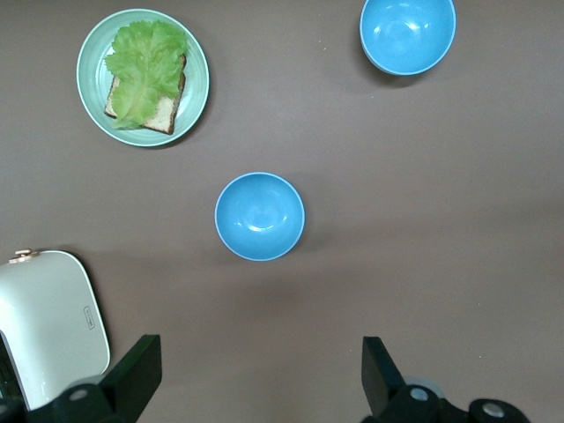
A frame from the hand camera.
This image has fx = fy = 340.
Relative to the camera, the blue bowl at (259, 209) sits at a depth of fifty-six centimetres.
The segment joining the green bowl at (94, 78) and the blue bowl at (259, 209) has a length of thirty-three centimetres.
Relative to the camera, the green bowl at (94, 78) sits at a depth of fifty-three centimetres.
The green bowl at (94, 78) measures twenty-one centimetres across.
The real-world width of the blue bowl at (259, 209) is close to fourteen centimetres.
